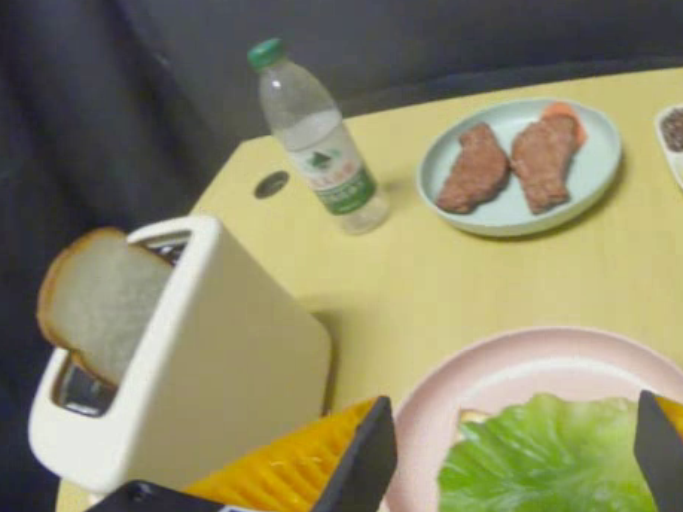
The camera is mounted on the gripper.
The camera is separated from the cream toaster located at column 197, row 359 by 27.2 cm.
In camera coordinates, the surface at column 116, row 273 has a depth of 29.5 cm.
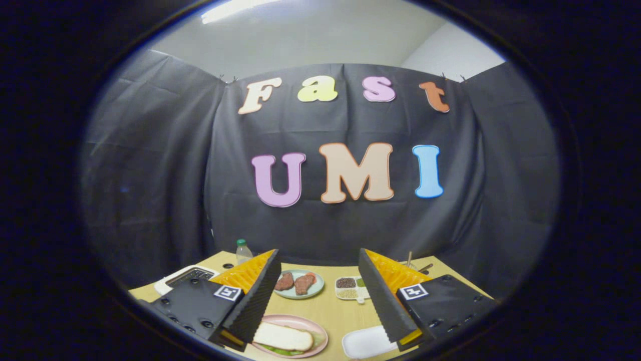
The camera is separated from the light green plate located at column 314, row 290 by 48.7 cm.
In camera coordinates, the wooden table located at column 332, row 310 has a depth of 37.2 cm.
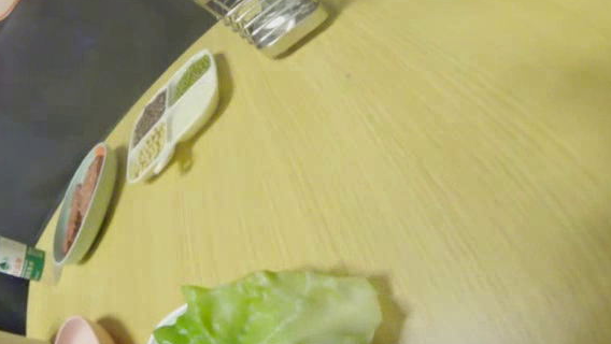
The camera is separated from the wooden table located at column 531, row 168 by 14.3 cm.
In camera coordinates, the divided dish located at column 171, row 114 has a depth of 38.8 cm.
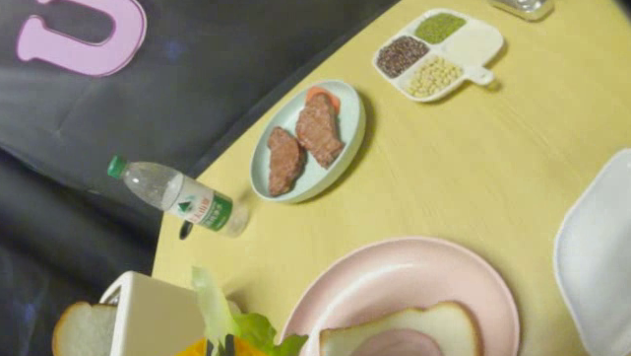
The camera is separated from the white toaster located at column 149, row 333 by 23.4 cm.
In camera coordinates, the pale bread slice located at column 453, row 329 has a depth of 19.5 cm.
